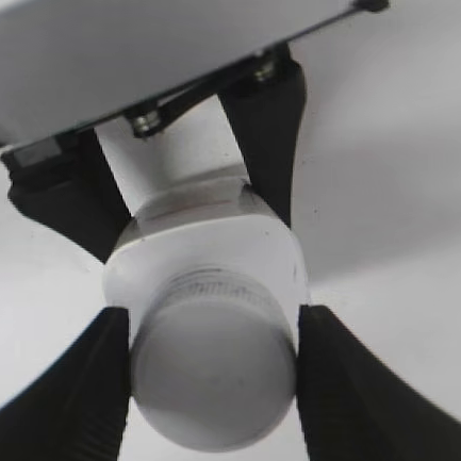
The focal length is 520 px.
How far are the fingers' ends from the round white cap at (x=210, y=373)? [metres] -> 0.008 m.
